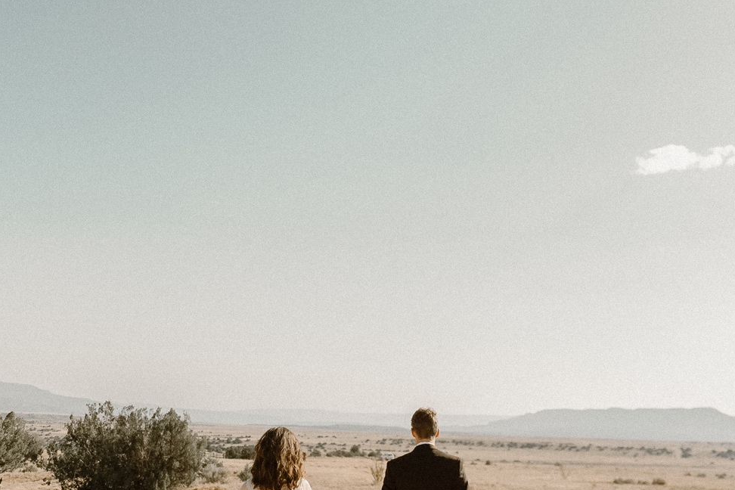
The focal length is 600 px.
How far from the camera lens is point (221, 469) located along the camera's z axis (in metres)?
29.9

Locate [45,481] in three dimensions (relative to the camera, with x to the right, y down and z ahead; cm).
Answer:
(-1224, 898, 2352)

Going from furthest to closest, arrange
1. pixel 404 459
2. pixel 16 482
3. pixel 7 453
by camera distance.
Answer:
pixel 16 482
pixel 7 453
pixel 404 459

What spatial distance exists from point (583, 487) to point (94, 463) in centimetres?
3037

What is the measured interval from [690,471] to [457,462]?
239ft

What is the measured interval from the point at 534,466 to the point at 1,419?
55.5 metres

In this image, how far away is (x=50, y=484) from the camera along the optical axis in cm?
2631

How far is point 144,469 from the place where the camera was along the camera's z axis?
75.2ft

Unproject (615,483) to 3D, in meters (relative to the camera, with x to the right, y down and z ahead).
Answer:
(17.33, 16.67, 42.96)

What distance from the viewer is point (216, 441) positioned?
7815 centimetres

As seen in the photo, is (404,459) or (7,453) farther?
(7,453)

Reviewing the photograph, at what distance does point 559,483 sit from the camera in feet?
139

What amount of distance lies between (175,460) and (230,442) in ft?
195

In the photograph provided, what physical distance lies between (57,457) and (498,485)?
24715 millimetres

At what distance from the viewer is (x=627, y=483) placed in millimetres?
42923

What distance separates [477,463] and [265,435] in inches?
2593

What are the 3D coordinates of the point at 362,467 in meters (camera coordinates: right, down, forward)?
(-0.36, 16.88, 46.66)

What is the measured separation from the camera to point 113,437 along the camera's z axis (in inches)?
911

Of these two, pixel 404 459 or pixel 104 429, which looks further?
pixel 104 429

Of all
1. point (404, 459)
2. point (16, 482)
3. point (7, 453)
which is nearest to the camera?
point (404, 459)

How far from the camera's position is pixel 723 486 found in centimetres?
4312

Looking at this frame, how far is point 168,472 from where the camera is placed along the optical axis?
923 inches
